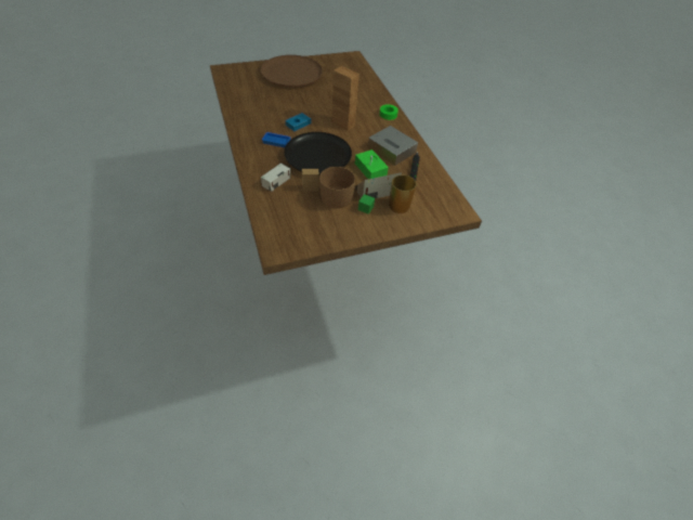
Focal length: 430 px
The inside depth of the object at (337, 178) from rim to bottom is 6 cm.
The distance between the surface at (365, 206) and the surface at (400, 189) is 10 cm.
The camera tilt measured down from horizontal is 51 deg.
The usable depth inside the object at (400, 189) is 7 cm.
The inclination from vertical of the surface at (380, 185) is 0 deg.
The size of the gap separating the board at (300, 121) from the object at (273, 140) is 4 cm.
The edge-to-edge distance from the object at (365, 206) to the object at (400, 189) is 4 cm.
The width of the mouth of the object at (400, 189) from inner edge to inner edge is 6 cm.
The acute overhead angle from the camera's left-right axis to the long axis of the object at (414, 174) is 78 deg.
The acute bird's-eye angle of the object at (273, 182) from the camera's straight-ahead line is 34 deg.
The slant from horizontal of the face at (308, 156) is 0 deg.
